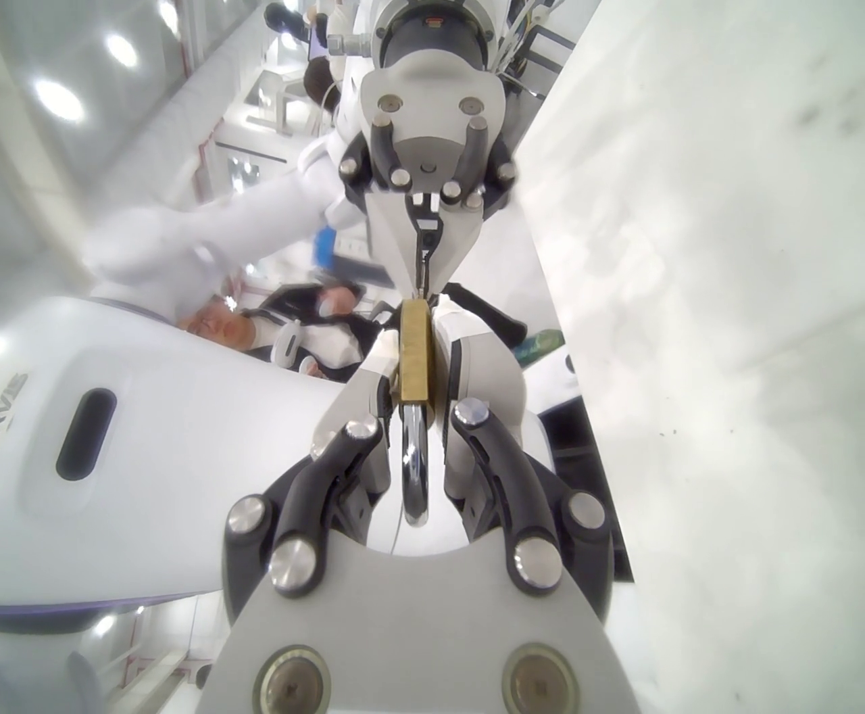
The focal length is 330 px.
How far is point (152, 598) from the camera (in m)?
0.238
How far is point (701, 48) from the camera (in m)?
0.223
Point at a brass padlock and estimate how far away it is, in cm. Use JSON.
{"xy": [413, 352], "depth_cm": 10.4}
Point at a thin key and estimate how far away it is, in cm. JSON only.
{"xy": [424, 273], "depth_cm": 14.2}
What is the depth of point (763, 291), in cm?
17.9
